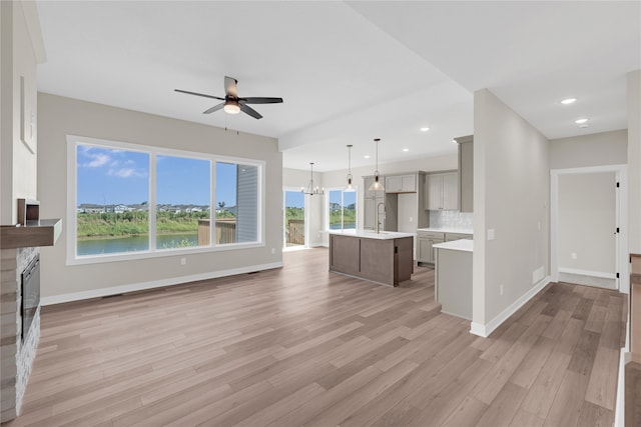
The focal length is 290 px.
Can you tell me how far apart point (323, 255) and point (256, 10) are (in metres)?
6.87

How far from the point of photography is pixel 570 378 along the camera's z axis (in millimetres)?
2357

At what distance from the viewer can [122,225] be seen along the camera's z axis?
15.8ft

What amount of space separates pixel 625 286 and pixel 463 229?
112 inches

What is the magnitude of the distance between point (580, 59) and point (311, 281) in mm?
4602

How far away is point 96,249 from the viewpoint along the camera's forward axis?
14.9 feet

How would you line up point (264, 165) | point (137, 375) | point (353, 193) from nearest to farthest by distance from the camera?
point (137, 375), point (264, 165), point (353, 193)

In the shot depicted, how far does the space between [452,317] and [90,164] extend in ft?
18.7

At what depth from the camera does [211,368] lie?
248cm

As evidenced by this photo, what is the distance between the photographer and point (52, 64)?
127 inches

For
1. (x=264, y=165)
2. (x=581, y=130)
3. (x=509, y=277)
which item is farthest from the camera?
(x=264, y=165)

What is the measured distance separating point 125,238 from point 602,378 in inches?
241

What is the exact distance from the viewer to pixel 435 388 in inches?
87.5

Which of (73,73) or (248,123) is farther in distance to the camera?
(248,123)

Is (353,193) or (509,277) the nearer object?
(509,277)

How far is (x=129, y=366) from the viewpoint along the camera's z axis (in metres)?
2.51

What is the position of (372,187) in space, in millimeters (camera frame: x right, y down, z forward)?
(988, -499, 5559)

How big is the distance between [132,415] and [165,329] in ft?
4.73

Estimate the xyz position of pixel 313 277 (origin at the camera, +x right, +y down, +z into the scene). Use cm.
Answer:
(-13, 127, 576)

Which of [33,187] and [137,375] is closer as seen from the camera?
[137,375]

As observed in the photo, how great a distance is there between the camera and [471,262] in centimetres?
357

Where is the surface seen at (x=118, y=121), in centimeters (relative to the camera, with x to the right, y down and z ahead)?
(-320, -146, 461)

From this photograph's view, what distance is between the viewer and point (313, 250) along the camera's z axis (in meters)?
9.55
